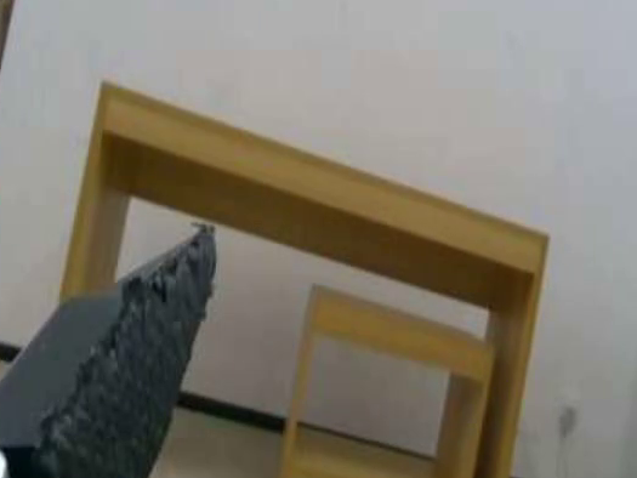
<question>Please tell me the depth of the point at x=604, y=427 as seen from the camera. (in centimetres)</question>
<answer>223.3 centimetres</answer>
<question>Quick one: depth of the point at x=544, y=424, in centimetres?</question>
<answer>222.5 centimetres</answer>
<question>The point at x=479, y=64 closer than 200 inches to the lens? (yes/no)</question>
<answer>yes</answer>
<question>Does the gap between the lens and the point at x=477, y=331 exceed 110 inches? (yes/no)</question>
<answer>no</answer>
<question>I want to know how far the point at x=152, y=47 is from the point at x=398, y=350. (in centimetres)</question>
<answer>121.6 centimetres</answer>
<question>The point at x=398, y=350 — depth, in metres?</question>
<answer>1.701 metres</answer>
